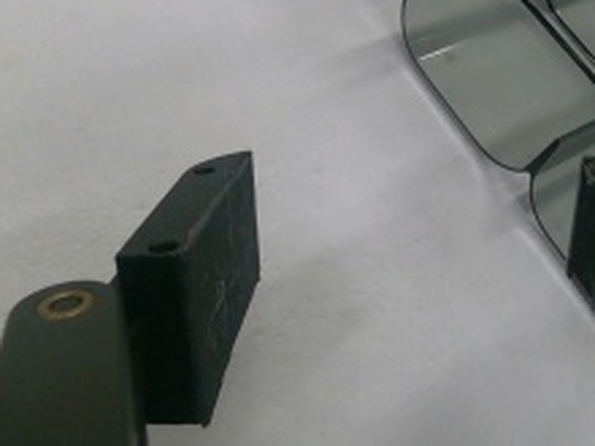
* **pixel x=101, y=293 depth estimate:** 76mm
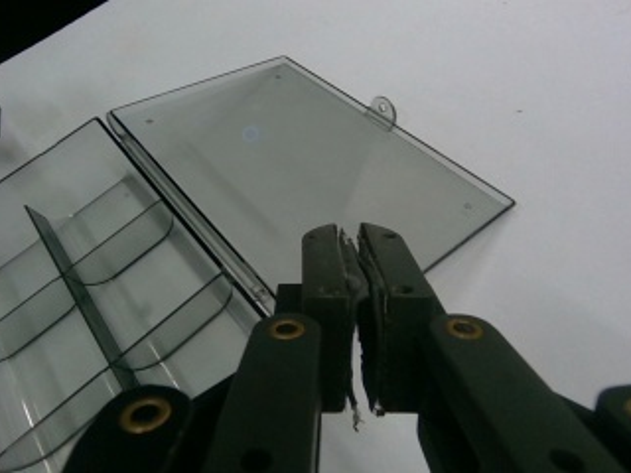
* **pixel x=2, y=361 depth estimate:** 210mm
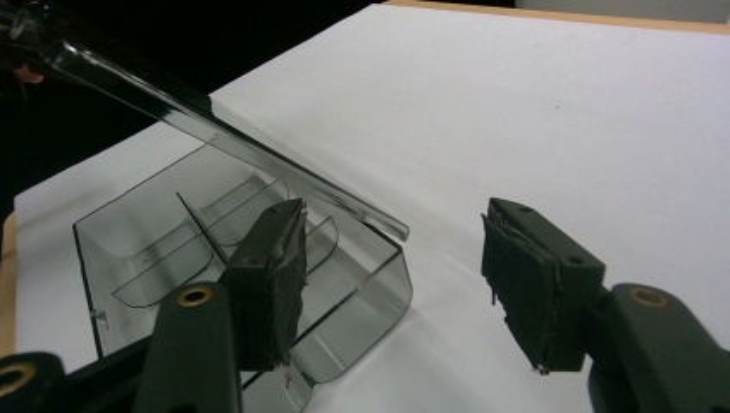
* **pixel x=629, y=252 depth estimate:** 172mm
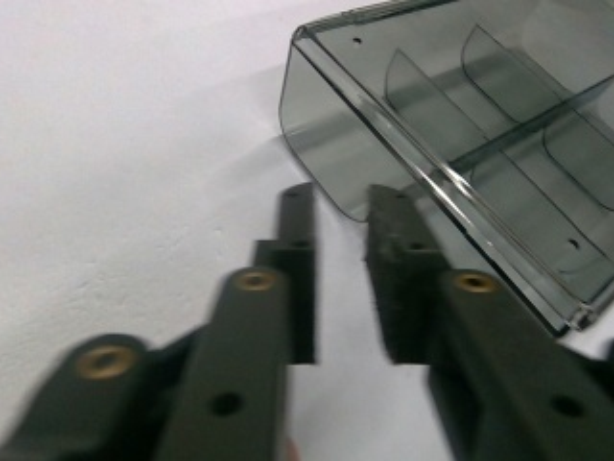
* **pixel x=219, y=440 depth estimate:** 47mm
